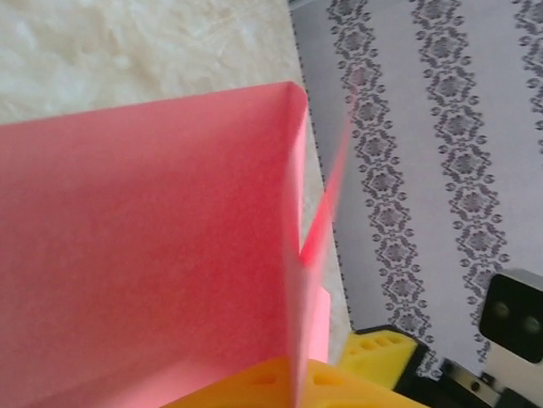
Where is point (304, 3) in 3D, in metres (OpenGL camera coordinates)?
(0.057, 0.342, -0.731)

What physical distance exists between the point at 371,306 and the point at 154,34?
20.85 inches

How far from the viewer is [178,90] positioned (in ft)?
1.37

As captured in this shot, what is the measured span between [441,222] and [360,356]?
480 millimetres

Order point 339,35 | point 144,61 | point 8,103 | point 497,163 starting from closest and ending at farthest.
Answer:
point 8,103, point 144,61, point 497,163, point 339,35

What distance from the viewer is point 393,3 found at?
0.66 meters

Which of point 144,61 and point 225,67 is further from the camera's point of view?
point 225,67

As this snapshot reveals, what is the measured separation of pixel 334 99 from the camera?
0.72 m

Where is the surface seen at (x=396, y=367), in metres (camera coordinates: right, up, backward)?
(0.074, -0.096, -0.239)

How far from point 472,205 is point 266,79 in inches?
13.99

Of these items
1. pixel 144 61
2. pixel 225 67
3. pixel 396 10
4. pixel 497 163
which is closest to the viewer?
pixel 144 61

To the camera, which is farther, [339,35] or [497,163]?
[339,35]

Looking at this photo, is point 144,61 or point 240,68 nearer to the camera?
point 144,61

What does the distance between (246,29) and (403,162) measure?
0.31 metres

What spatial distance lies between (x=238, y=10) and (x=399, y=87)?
11.03 inches

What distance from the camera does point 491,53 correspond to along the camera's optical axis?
0.59m

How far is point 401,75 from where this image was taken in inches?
26.05

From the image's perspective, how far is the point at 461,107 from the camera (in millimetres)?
619

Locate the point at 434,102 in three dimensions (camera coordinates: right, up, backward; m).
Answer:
(0.250, 0.156, -0.638)

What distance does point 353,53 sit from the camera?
0.70m

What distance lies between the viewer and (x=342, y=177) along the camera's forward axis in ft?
2.35

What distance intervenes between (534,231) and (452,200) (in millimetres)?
121

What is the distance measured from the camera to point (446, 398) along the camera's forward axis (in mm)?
224
